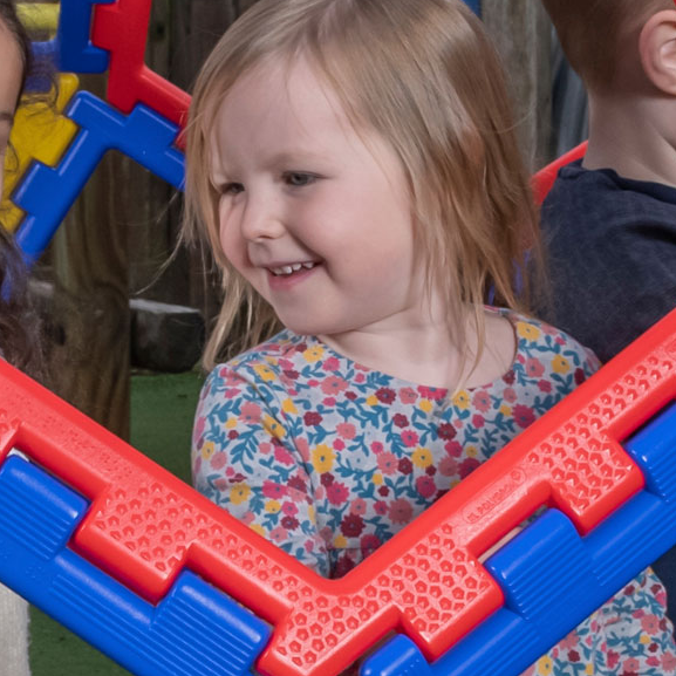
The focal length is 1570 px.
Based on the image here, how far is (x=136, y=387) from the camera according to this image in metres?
3.64

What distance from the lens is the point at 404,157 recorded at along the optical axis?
854 mm

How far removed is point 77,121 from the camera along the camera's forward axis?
151cm

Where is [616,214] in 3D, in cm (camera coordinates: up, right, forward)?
(8, 17, 97)

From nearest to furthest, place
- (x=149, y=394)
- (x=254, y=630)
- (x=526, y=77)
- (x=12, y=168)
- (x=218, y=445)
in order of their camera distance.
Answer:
(x=254, y=630) < (x=218, y=445) < (x=12, y=168) < (x=526, y=77) < (x=149, y=394)

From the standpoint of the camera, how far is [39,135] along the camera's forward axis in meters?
1.50

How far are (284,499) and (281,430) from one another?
0.04m

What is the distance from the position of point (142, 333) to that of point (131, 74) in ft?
7.64

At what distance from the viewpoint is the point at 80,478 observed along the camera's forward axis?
61cm

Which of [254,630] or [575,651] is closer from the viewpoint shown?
[254,630]

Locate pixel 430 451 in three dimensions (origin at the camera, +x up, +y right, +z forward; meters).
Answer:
(-0.06, 0.05, 0.85)

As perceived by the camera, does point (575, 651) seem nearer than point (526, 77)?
Yes

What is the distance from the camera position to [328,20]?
0.86 m

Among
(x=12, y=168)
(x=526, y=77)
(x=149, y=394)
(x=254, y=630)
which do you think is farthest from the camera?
(x=149, y=394)

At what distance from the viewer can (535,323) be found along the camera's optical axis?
95cm

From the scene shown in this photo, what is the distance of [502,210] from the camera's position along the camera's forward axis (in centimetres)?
94

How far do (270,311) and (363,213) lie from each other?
1.11 ft

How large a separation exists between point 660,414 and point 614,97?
1.31 ft

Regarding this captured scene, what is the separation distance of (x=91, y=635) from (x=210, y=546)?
6 centimetres

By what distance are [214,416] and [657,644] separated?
297 millimetres

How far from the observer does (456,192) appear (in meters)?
0.88

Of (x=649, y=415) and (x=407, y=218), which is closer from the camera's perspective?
(x=649, y=415)

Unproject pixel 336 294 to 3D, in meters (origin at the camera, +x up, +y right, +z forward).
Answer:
(0.02, 0.00, 0.85)
